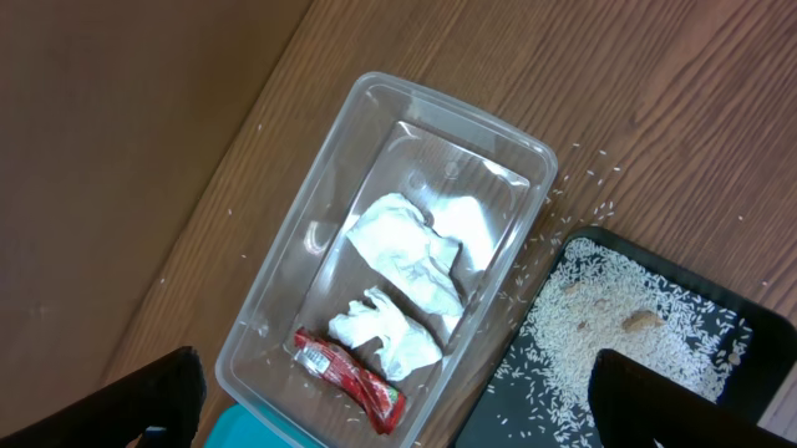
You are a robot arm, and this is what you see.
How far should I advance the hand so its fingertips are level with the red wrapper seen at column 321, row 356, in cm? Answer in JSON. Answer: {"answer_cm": 25}
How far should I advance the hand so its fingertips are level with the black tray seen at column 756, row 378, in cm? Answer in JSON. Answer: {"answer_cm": 18}
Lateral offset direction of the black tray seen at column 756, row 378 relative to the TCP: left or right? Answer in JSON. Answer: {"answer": "right"}
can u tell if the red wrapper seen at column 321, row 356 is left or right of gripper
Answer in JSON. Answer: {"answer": "left"}
